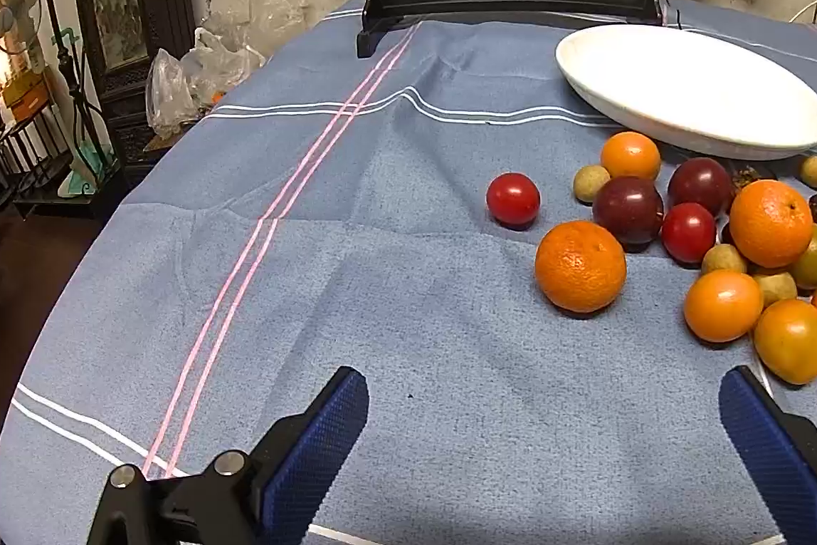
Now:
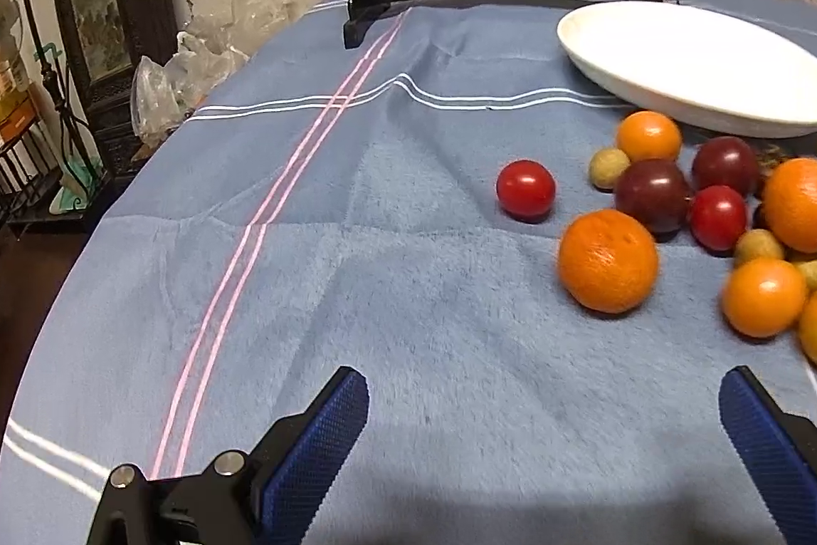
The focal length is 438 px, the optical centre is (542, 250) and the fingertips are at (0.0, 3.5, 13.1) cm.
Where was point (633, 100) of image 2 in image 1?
[621, 120]
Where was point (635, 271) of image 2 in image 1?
[603, 277]
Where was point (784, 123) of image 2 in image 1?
[764, 146]
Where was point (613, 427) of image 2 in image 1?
[574, 413]
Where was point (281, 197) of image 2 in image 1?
[292, 196]
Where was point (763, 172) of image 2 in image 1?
[735, 192]
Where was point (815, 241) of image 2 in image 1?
[774, 257]
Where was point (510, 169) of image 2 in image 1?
[500, 181]
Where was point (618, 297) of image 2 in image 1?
[585, 299]
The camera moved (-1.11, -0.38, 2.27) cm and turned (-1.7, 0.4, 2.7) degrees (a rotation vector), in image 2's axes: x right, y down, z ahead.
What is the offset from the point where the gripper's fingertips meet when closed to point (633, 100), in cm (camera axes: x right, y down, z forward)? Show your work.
Same point in image 1: (621, 120)
Lens distortion: too large to triangulate
Depth by eye ≈ 27.5 cm
Right of the camera ≈ 6.1 cm
Down from the camera ≈ -10.0 cm
From the fingertips = (right, down, depth) - fingertips = (6.1, -10.0, 27.5) - (0.0, 3.5, 13.1) = (6.1, -13.5, 14.4) cm
Between the fingers? no
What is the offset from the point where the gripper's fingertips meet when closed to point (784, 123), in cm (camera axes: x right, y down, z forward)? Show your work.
Same point in image 1: (764, 146)
Lens distortion: too large to triangulate
Depth by eye ≈ 24.0 cm
Right of the camera ≈ 15.4 cm
Down from the camera ≈ -8.1 cm
From the fingertips = (right, down, depth) - fingertips = (15.4, -8.1, 24.0) - (0.0, 3.5, 13.1) = (15.4, -11.6, 10.9) cm
Between the fingers? no
